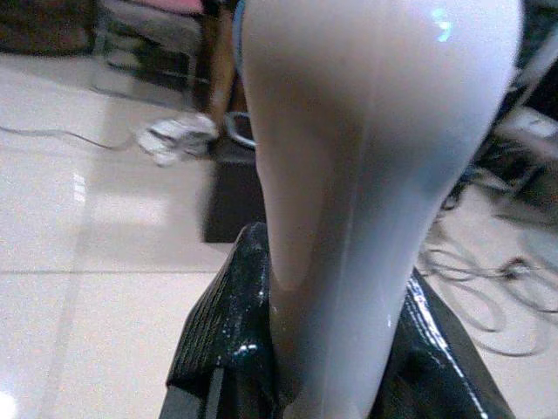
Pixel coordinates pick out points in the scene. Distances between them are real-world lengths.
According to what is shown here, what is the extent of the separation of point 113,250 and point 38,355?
292 mm

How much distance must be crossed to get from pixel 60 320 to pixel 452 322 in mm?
882

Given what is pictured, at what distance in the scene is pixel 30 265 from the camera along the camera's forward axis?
820mm

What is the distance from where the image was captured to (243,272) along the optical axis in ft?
0.21

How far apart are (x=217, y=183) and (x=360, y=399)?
2.841 feet

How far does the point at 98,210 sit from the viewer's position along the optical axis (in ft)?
3.29

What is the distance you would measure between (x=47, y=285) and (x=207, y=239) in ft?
1.32

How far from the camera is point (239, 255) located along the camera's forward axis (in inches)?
2.70

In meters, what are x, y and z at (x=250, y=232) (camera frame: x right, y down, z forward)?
(-0.006, 0.005, 0.073)

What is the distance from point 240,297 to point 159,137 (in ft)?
4.50

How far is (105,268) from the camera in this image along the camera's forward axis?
0.87 metres

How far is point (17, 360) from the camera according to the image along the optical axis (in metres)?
0.67

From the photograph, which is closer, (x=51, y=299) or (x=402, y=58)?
(x=402, y=58)

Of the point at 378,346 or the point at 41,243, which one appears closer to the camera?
the point at 378,346

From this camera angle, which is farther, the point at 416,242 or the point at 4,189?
the point at 4,189

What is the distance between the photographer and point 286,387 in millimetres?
60

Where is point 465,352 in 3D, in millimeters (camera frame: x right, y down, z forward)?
(30, 23, 57)

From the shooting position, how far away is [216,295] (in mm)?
62

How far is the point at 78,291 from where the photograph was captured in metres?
0.81

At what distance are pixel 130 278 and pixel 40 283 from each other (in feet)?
0.63

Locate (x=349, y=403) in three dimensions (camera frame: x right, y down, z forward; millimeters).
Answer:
(12, 33, 60)
